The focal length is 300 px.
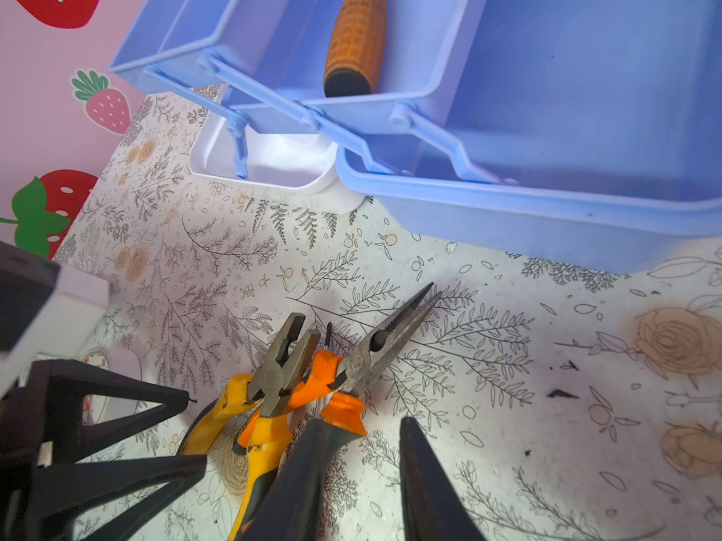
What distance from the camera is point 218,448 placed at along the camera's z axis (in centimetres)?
22.4

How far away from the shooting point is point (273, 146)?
0.978ft

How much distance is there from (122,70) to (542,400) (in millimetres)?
282

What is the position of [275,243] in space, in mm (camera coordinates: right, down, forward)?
(-74, -22, 261)

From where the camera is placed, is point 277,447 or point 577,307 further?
point 277,447

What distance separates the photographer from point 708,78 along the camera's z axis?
15.2cm

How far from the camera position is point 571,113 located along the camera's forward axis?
0.573 feet

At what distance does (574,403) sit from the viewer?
0.462 ft

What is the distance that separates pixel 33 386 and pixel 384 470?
196 mm

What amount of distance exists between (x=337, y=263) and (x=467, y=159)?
5.03 inches

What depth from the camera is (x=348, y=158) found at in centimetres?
15.0

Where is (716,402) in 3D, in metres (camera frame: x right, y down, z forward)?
(0.141, 0.049, 0.122)

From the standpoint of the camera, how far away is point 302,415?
0.202m

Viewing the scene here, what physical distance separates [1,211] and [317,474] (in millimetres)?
677

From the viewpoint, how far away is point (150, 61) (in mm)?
153

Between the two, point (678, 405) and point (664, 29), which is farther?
point (664, 29)

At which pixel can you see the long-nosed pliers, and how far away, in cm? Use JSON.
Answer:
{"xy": [382, 347], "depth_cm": 16.1}

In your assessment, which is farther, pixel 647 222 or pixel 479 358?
pixel 479 358
